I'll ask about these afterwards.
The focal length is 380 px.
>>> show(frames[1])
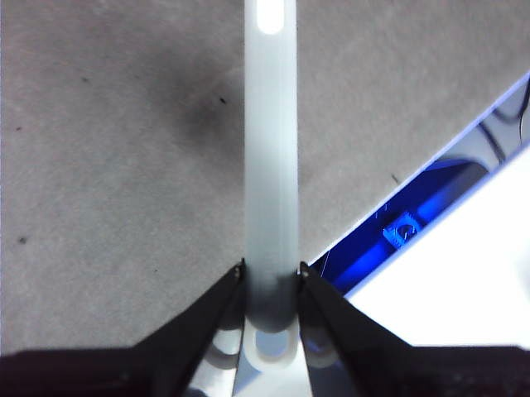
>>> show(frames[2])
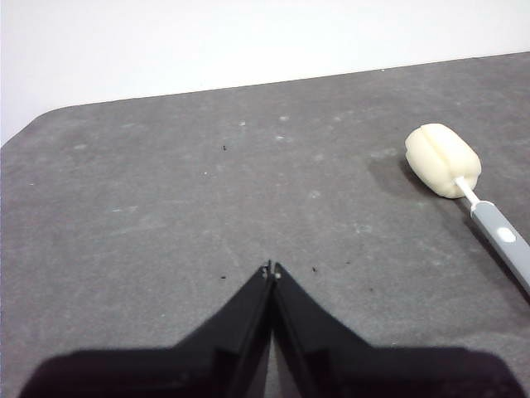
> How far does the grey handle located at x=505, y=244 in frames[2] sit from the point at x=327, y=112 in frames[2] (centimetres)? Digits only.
35.3
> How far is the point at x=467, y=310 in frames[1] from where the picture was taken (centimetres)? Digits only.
29.8
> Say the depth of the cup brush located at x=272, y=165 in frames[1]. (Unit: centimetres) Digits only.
11.3
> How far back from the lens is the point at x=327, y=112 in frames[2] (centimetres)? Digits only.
57.8
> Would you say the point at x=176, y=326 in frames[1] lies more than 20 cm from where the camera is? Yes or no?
no
